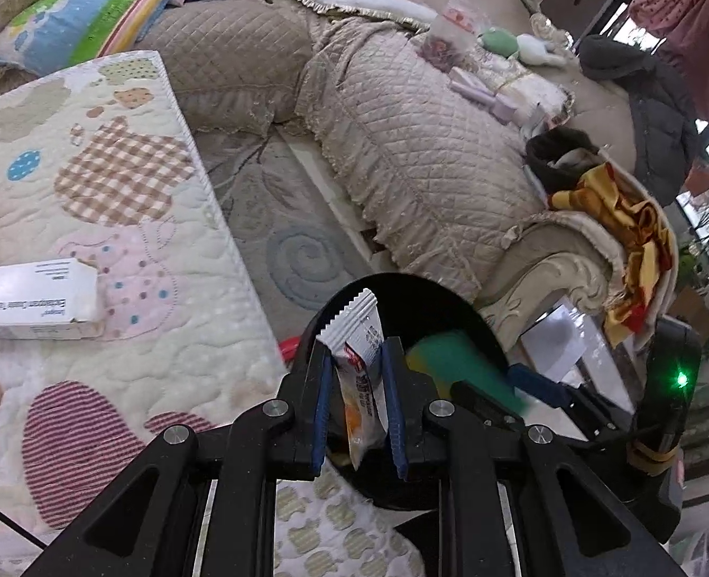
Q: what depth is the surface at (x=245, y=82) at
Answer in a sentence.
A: The surface at (x=245, y=82) sits about 80.8 centimeters away.
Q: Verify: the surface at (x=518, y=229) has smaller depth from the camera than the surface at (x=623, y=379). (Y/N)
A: Y.
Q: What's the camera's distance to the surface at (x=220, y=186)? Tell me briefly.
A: Roughly 83.5 centimeters.
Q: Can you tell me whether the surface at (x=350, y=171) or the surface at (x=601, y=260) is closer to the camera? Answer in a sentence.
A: The surface at (x=601, y=260) is the nearer one.
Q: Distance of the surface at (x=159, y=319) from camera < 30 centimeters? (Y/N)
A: Y.
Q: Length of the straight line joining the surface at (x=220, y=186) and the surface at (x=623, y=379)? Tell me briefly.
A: Roughly 183.9 centimeters in a straight line.
